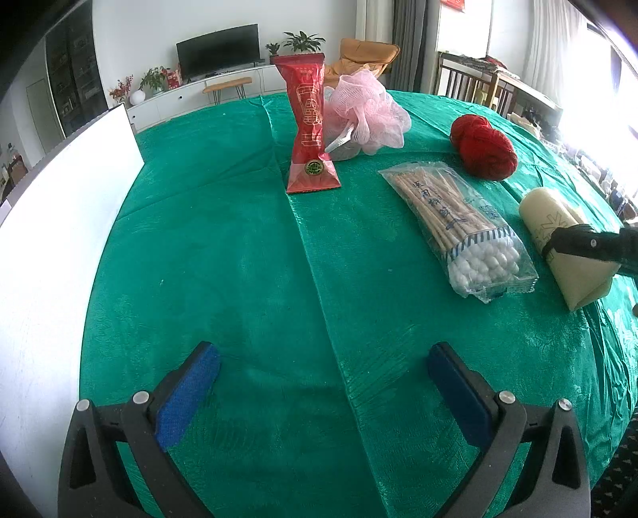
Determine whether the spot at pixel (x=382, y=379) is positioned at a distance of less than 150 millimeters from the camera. yep
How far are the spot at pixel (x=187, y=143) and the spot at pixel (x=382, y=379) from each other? about 347 millimeters
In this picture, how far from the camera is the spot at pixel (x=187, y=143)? about 262 millimeters
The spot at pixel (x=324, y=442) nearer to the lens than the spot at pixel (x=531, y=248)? yep
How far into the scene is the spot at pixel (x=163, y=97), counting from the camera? about 1621 millimeters
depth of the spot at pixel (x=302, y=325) about 117 millimeters
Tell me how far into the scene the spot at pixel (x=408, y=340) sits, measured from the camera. about 111 millimeters
